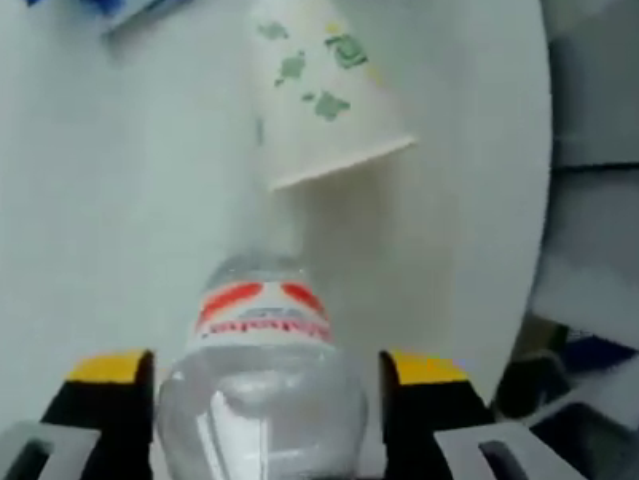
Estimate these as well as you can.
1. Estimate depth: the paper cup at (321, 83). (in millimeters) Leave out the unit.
117
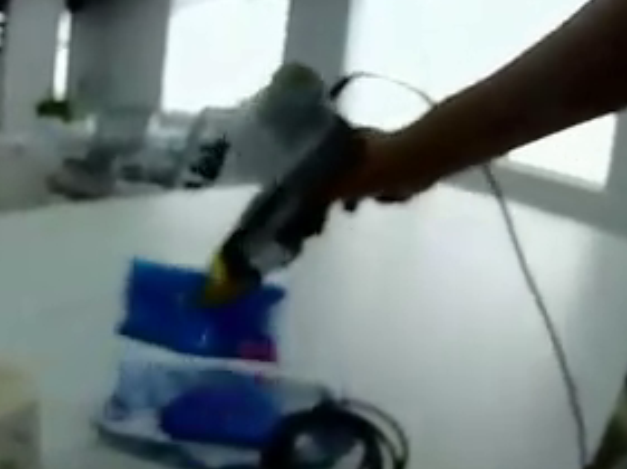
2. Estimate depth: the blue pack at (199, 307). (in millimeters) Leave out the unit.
362
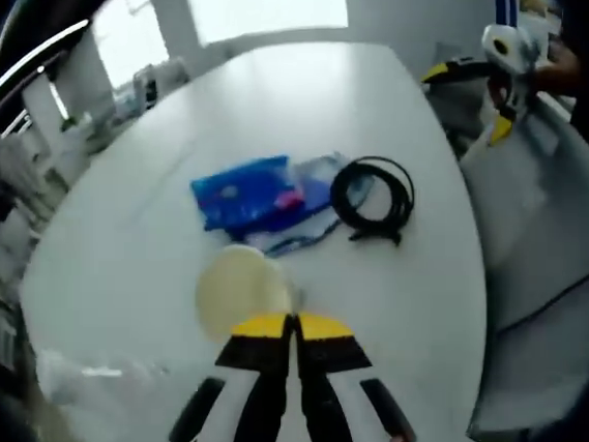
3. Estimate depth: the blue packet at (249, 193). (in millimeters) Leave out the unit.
268
